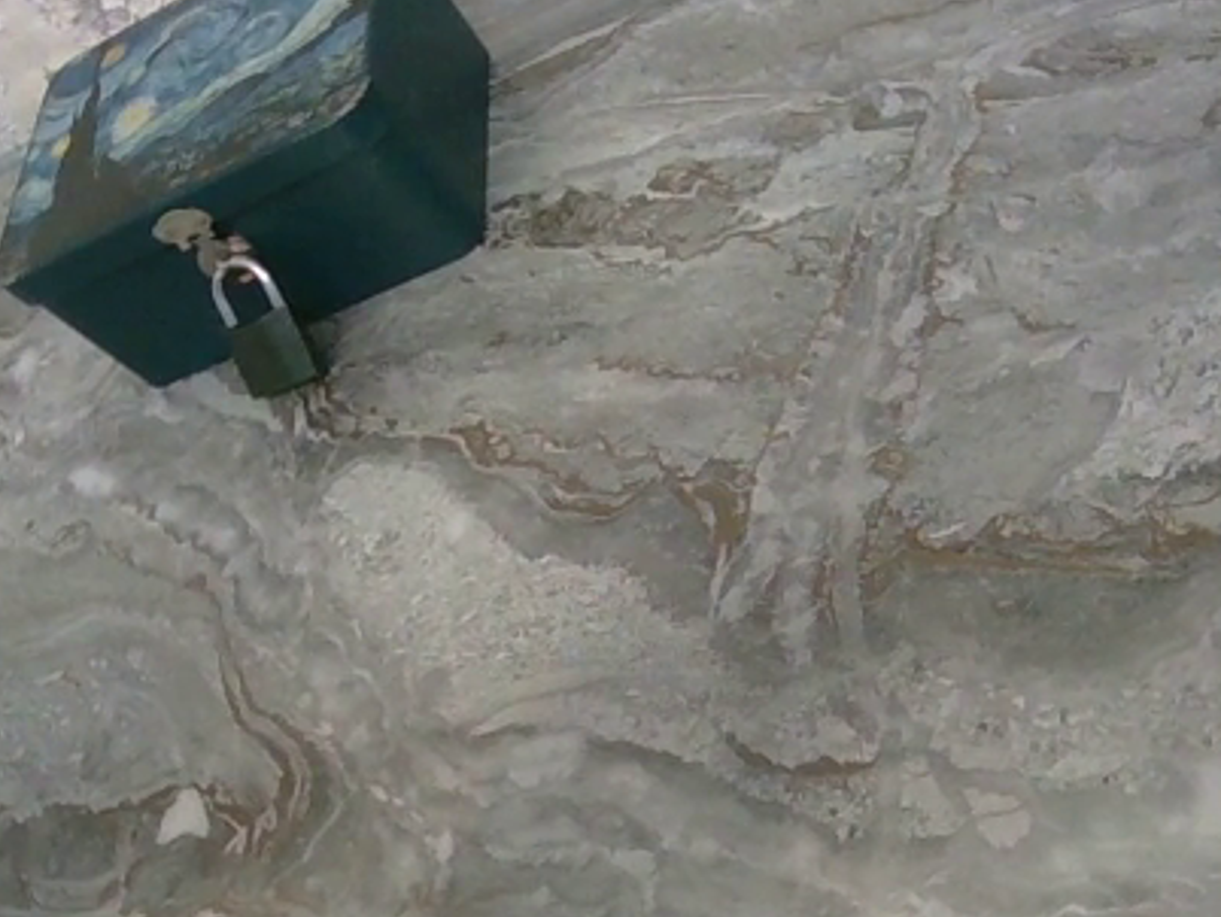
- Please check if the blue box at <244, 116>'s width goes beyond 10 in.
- No.
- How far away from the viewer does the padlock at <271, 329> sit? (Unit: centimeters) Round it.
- 43 cm.
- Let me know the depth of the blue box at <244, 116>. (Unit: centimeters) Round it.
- 41 cm.
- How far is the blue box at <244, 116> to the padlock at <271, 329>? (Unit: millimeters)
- 73 mm.
